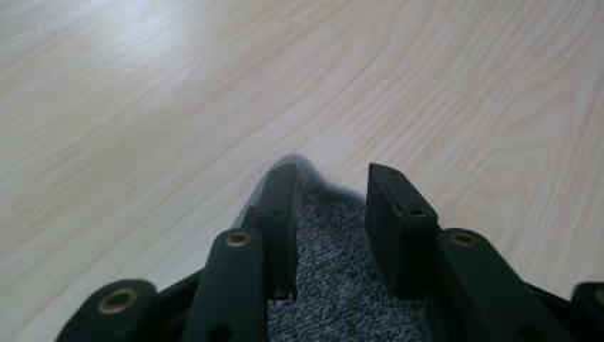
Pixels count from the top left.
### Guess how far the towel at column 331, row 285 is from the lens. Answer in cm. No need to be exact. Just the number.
14

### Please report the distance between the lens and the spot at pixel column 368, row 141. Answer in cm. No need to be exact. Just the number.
18

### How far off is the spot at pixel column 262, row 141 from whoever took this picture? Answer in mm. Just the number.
177

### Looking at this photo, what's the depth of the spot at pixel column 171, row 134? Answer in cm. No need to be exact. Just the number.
17

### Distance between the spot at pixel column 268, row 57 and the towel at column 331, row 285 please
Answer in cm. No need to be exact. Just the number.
15

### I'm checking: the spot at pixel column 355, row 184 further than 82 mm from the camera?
Yes.

